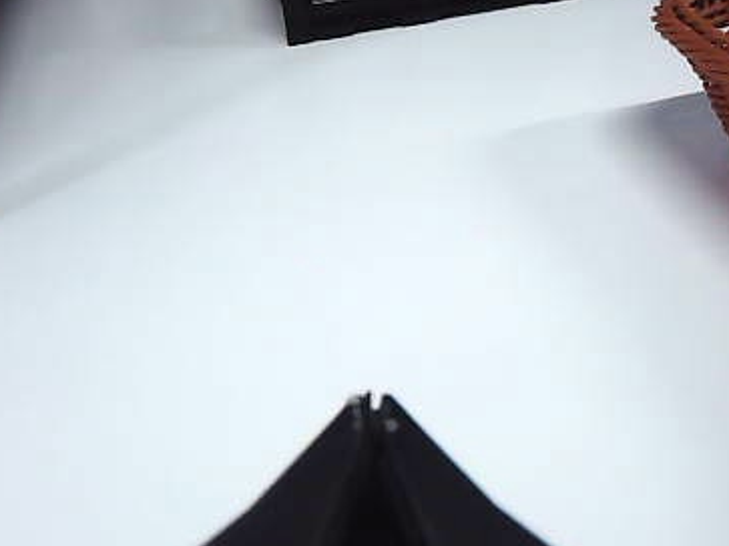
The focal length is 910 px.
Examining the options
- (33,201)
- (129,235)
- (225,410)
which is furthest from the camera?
(33,201)

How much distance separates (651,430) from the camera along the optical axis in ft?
0.87

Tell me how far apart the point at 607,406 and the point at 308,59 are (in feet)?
1.04

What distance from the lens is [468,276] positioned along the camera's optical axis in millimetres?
335

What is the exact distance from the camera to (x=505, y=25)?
54.0 centimetres

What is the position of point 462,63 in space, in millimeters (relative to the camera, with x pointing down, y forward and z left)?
(-116, 497, -54)

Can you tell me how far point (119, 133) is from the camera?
46.4 centimetres

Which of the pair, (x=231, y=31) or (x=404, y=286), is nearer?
(x=404, y=286)

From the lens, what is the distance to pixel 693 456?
10.06 inches

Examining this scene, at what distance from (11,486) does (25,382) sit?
4.8 centimetres

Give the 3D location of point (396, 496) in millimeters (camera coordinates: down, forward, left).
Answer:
(24, 99, -3)

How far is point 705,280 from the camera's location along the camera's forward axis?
319 millimetres

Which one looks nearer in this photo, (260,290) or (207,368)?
(207,368)

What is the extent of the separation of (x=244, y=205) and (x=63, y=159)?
11.2 cm

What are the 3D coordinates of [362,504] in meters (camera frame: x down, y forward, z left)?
(0.027, 0.109, 0.000)

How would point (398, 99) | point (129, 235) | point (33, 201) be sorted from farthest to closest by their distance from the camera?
point (398, 99), point (33, 201), point (129, 235)

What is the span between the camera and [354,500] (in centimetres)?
10.5

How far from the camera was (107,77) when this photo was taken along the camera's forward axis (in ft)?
1.74

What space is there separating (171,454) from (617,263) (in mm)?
170

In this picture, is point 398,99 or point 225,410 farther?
point 398,99

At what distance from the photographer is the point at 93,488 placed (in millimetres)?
267

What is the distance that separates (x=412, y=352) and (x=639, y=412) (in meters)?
0.07

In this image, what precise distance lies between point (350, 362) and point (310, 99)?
0.21 metres
